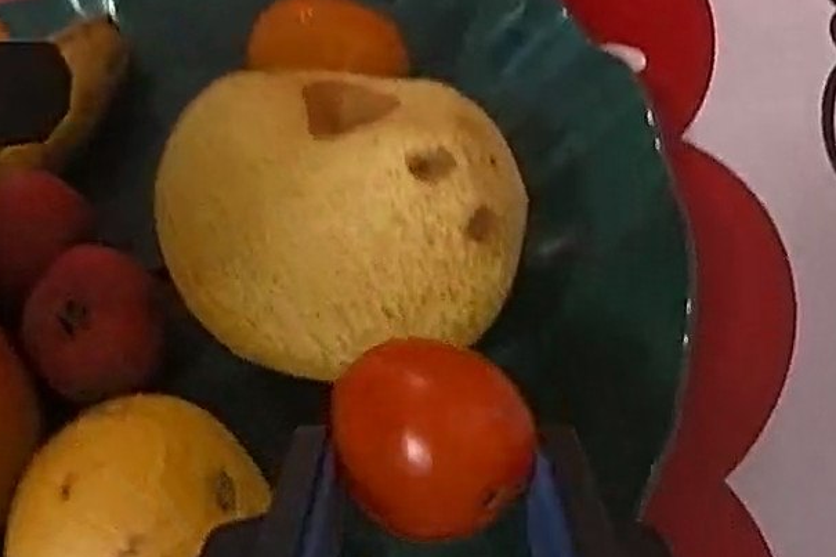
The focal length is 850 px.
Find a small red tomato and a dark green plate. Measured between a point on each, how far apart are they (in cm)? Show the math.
Small red tomato: at (433, 431), depth ≈ 10.6 cm
Dark green plate: at (594, 326), depth ≈ 16.8 cm
Offset across the image ≈ 3.3 cm
Depth offset = 16.8 - 10.6 = 6.2 cm
Total distance = sqrt(offset across the image^2 + depth offset^2) = sqrt(3.3^2 + 6.2^2) = 7.0 cm
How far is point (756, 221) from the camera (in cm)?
19.6
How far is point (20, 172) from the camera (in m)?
0.19
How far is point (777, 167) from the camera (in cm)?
20.3
